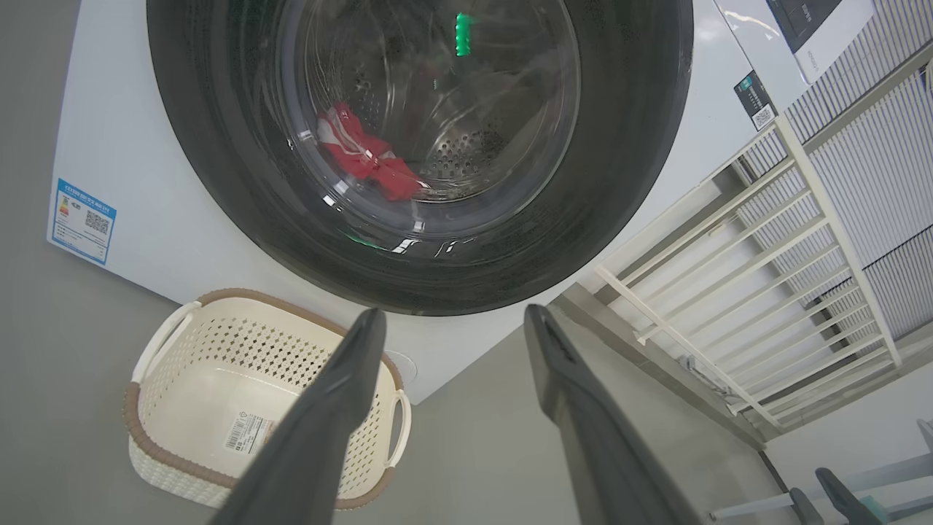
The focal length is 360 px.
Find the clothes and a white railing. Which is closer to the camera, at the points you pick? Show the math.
Clothes: at (364, 157), depth ~ 45.2 cm
White railing: at (729, 278), depth ~ 166.3 cm
Depths: 45.2 < 166.3
Closer: clothes
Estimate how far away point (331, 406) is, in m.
0.072
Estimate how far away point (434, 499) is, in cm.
60.4
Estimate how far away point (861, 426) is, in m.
1.947
